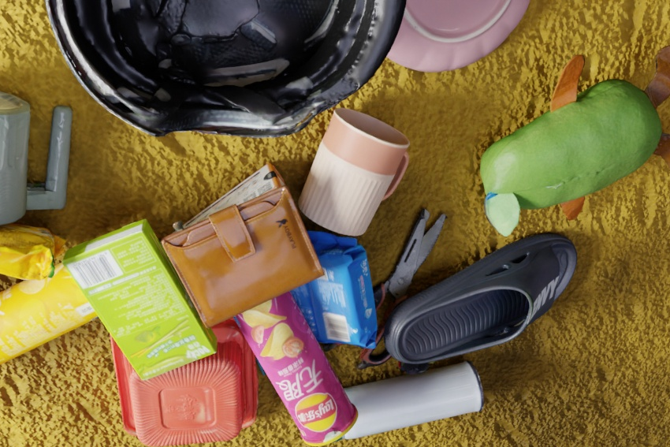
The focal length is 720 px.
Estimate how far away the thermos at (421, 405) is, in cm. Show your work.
Edge pixels: (343, 436), (482, 406)
Real size across the view: about 18.2 cm
Apparent size = sqrt((482 - 343)^2 + (436 - 406)^2) = 142 px
Depth = focal length * real size / apparent size = 720 * 18.2 / 142 = 92.3 cm
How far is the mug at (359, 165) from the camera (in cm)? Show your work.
Edge pixels: (377, 119), (328, 230)
Real size across the view: about 12.6 cm
Apparent size = sqrt((377 - 328)^2 + (230 - 119)^2) = 121 px
Depth = focal length * real size / apparent size = 720 * 12.6 / 121 = 75.0 cm
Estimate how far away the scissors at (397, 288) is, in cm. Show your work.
Edge pixels: (426, 208), (361, 367)
Real size across the view: about 20.4 cm
Apparent size = sqrt((426 - 361)^2 + (367 - 208)^2) = 172 px
Depth = focal length * real size / apparent size = 720 * 20.4 / 172 = 85.4 cm
